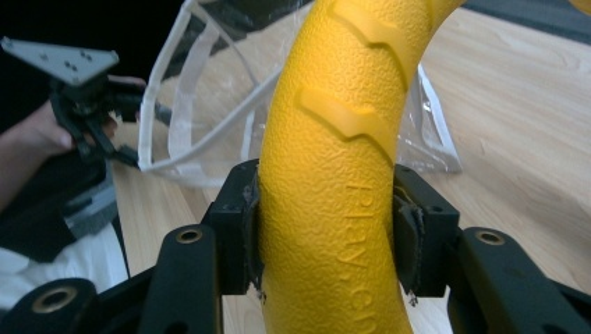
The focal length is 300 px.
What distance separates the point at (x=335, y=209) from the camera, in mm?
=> 73 millimetres
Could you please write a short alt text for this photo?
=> A black gripper holds a yellow textured object above a light wooden surface, with a clear, white-edged container behind it.
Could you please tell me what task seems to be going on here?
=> The gripper seems to be picking up or moving an object over a wooden surface.
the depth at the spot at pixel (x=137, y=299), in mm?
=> 65 millimetres
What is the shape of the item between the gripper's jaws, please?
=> Thick, rounded and curved
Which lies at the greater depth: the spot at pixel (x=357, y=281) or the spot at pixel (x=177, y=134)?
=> the spot at pixel (x=177, y=134)
